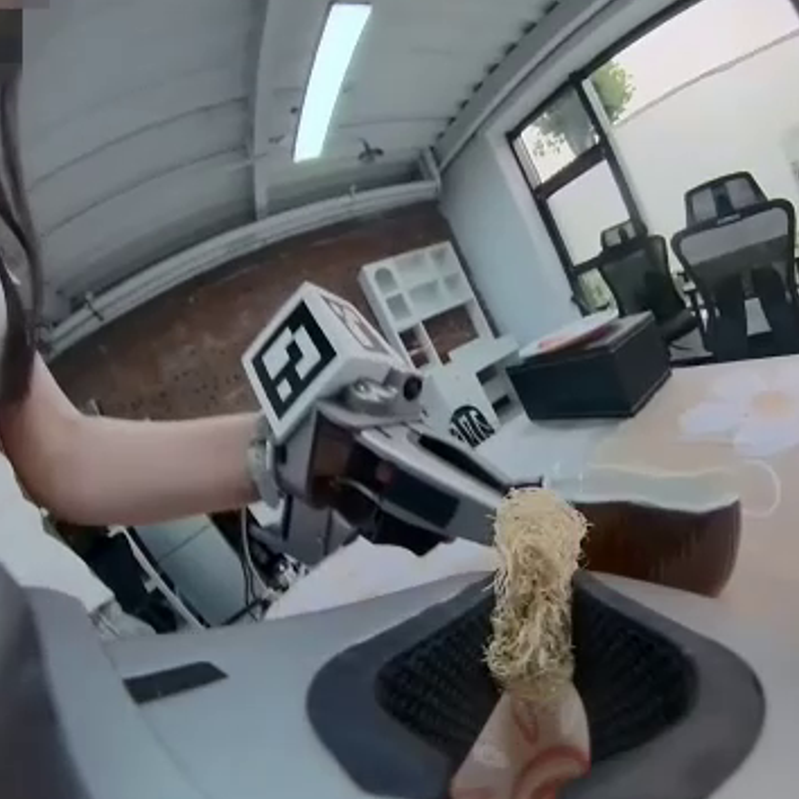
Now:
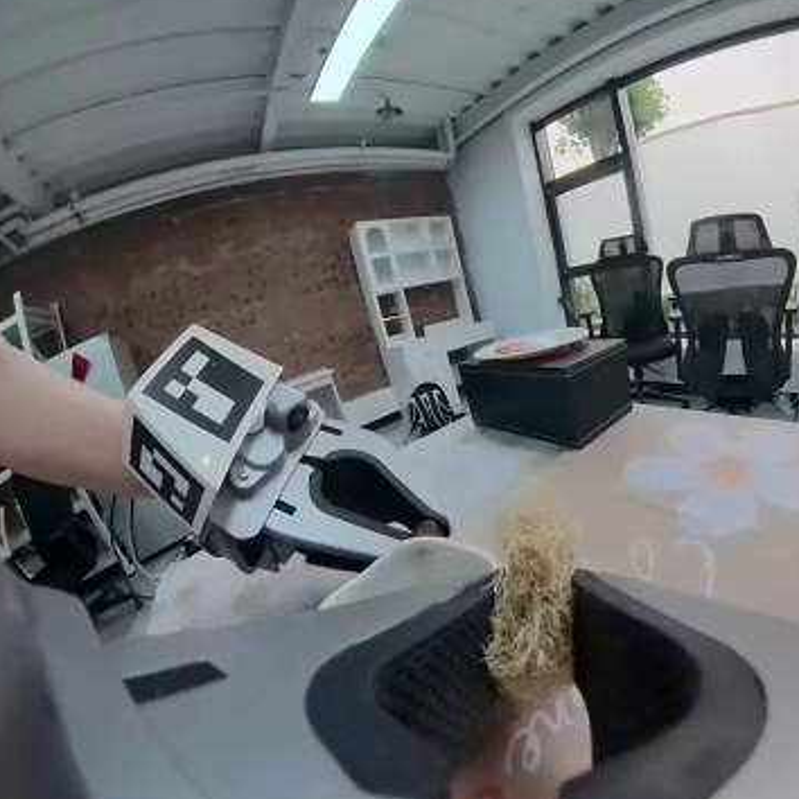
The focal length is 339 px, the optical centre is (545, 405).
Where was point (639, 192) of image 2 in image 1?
[627, 176]
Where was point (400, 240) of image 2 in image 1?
[408, 274]
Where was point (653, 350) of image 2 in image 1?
[675, 328]
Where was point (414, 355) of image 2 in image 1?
[444, 382]
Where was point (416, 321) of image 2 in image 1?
[440, 349]
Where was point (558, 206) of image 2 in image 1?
[551, 208]
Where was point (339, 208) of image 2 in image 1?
[344, 257]
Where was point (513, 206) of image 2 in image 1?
[508, 218]
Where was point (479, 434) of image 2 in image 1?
[537, 426]
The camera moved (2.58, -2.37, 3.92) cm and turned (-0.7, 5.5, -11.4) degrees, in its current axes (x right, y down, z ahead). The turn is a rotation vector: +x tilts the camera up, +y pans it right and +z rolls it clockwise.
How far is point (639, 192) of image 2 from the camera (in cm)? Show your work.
Same point in image 1: (627, 176)
Lens distortion: too large to triangulate
Depth by eye ~ 236.0 cm
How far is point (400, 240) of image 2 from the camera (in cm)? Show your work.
Same point in image 1: (408, 274)
Lens distortion: too large to triangulate
Depth by eye ~ 284.6 cm
